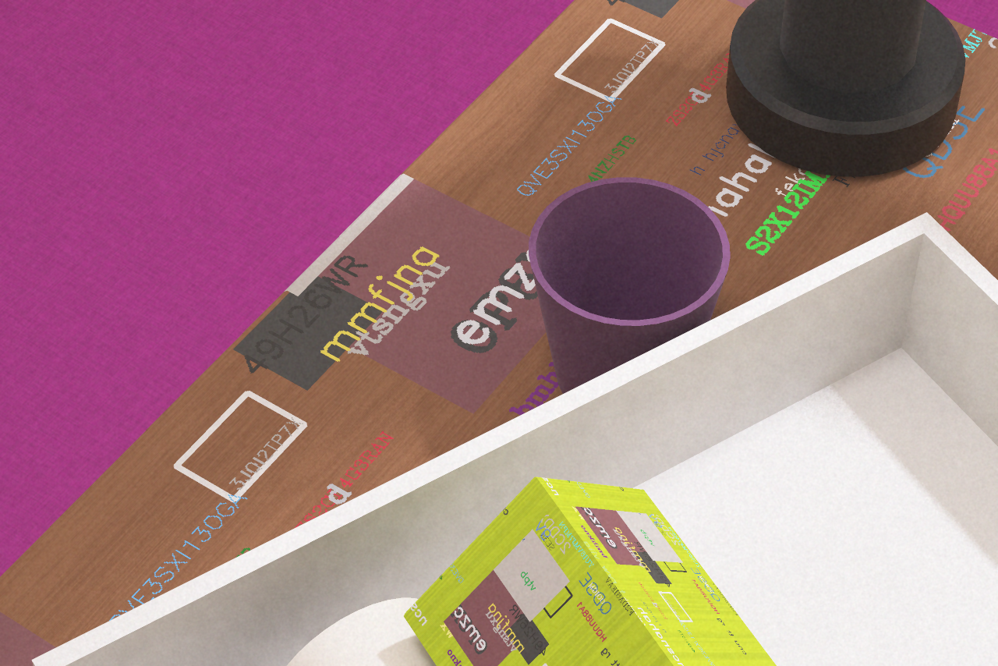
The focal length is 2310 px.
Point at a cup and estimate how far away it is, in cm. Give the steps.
Position in the image: (623, 272)
Endpoints: (540, 304), (716, 216)
Size in pixels = sqrt((716 - 540)^2 + (304 - 216)^2) = 197 px
Physical size ≈ 8.2 cm
Distance = focal length * physical size / size in pixels = 2310 * 8.2 / 197 = 96.2 cm
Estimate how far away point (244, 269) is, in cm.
208.5
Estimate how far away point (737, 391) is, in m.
0.94
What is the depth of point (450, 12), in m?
2.31
